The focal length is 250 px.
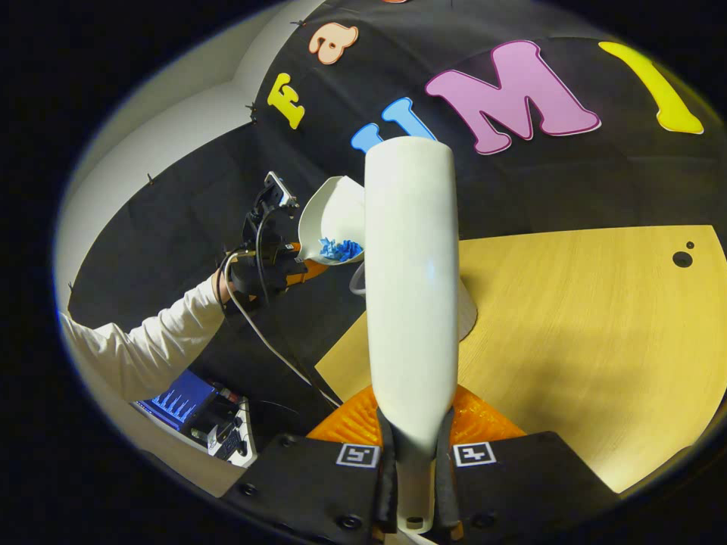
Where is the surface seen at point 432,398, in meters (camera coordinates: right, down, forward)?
(0.024, 0.055, 0.079)

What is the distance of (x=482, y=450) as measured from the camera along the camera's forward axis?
4.8 cm

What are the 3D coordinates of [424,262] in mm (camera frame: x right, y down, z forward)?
(21, -4, 80)

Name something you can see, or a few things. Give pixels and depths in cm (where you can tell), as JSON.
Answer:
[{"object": "dustpan", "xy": [329, 216]}, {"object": "white broom", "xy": [413, 288], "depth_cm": 8.1}, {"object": "white sleeve", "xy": [144, 349]}, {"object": "light wooden table", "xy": [591, 326]}, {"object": "bin", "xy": [466, 312]}]

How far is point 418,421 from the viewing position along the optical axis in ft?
0.256

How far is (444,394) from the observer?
0.080m

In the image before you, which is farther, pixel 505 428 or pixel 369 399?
pixel 369 399

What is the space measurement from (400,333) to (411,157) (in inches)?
2.93

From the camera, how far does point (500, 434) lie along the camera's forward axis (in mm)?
59

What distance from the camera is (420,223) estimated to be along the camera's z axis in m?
0.081

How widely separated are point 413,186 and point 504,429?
0.111 meters

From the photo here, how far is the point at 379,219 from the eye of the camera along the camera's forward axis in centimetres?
8.6

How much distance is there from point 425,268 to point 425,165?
0.045 m

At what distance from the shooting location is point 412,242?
0.081 meters

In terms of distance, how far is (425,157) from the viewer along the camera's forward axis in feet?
0.268

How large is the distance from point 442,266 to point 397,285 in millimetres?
18
